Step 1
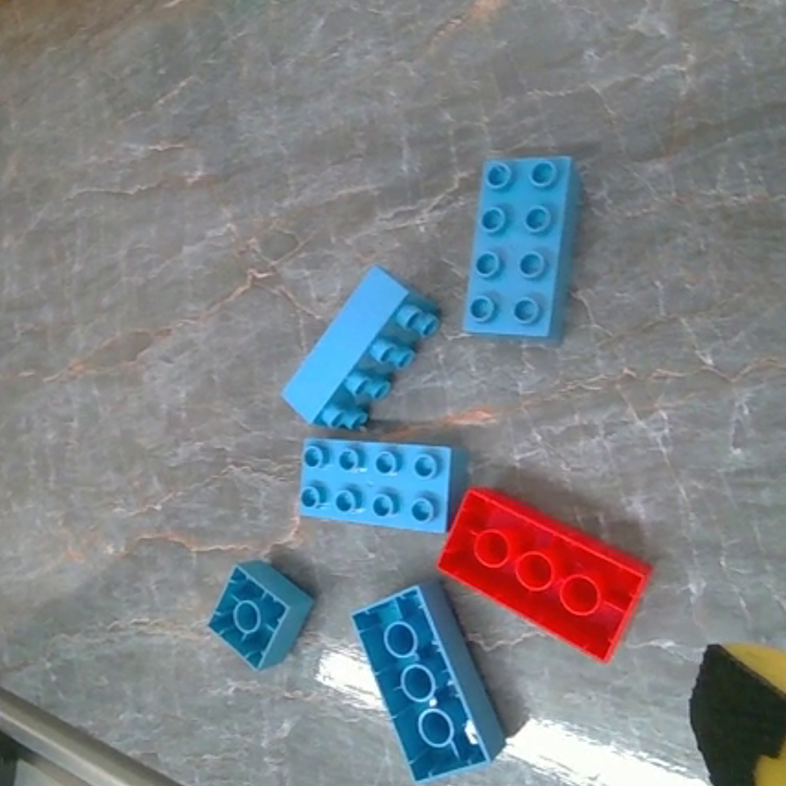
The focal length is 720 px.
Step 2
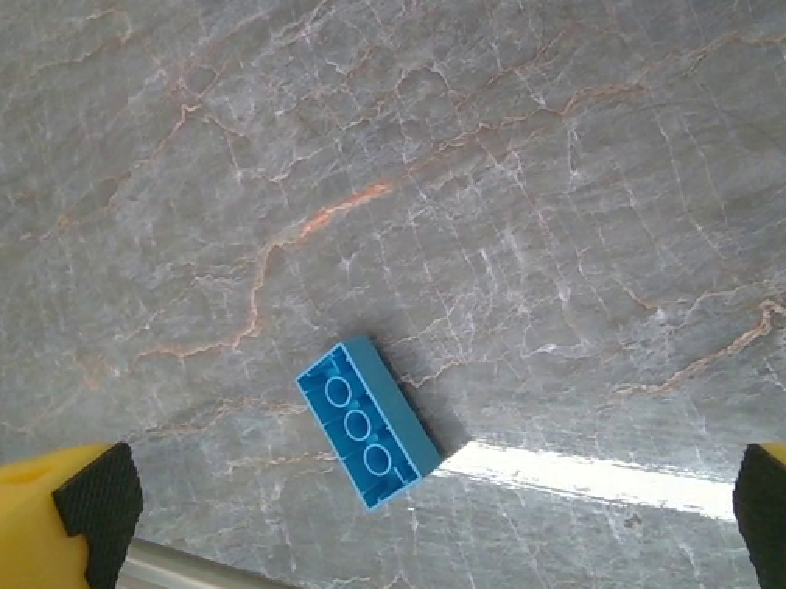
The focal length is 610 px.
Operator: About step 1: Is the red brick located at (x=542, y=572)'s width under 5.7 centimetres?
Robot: yep
